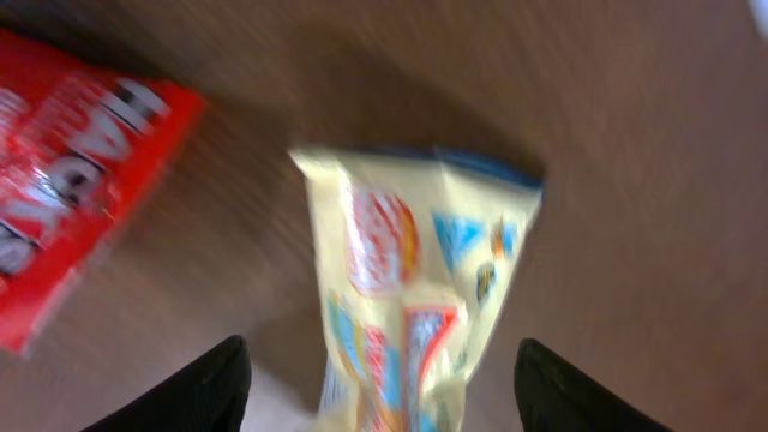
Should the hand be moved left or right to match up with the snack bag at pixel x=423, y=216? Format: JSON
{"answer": "right"}
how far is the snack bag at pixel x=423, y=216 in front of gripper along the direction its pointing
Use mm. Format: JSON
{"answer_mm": 83}
